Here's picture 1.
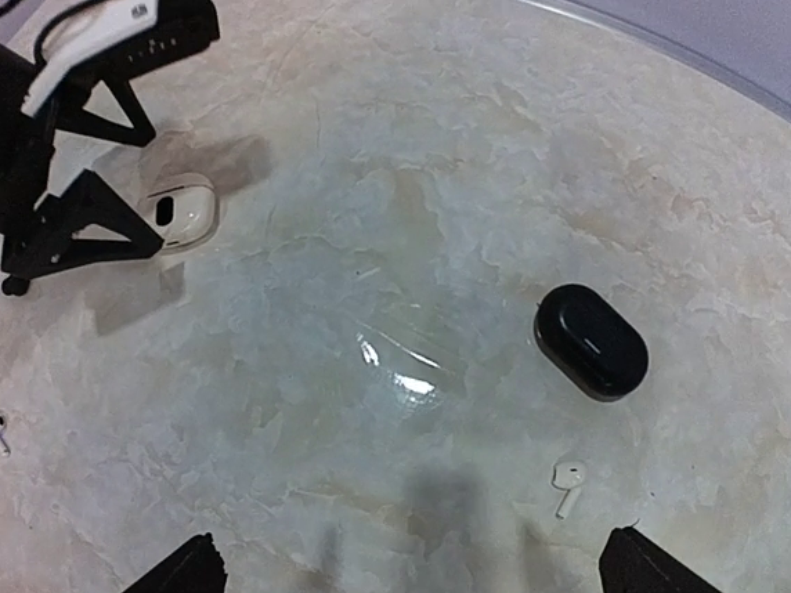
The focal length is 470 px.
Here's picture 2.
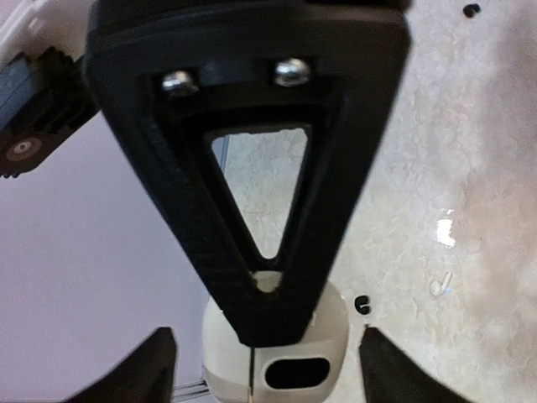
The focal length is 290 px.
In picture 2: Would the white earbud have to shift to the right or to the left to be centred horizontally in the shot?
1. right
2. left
2
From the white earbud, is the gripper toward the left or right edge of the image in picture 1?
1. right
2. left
2
